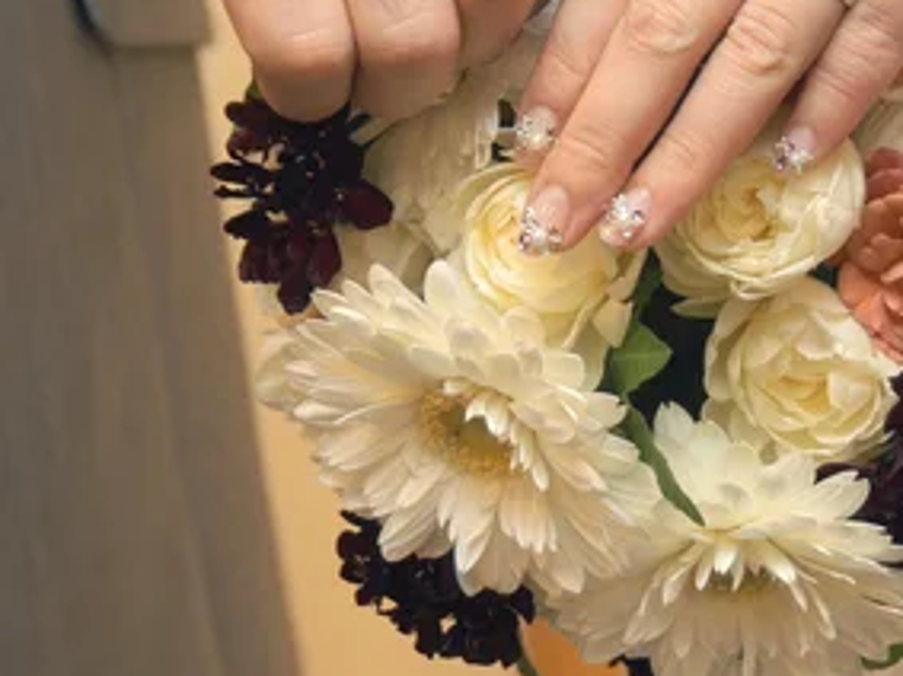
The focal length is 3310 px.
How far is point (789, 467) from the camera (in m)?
0.791
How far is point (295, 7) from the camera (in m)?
0.809
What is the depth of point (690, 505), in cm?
79.5
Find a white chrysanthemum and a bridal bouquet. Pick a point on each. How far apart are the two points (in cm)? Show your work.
White chrysanthemum: at (464, 432), depth: about 80.3 cm
Bridal bouquet: at (751, 330), depth: about 81.2 cm
Difference across the image: about 7.4 cm
Depth difference = 81.2 - 80.3 = 0.9 cm
Straight-line distance = sqrt(difference across the image^2 + depth difference^2) = sqrt(7.4^2 + 0.9^2) = 7.5 cm
